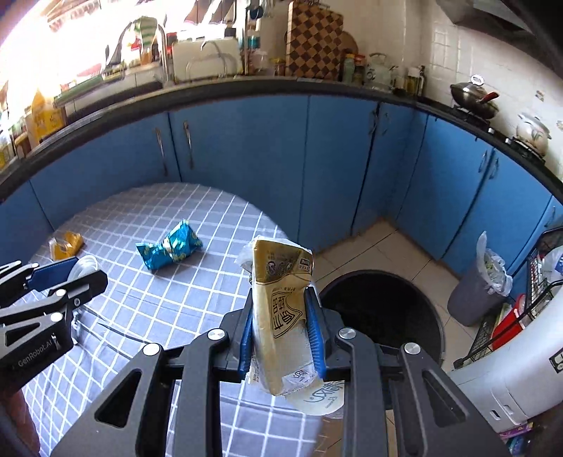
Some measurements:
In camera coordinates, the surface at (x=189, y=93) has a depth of 35.3 cm.
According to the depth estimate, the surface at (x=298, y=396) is 9.4 cm from the camera.
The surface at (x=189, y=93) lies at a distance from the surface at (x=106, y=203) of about 29.3 cm.
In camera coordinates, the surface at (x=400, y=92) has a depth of 99.0 cm.
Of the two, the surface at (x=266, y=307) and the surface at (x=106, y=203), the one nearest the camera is the surface at (x=266, y=307).
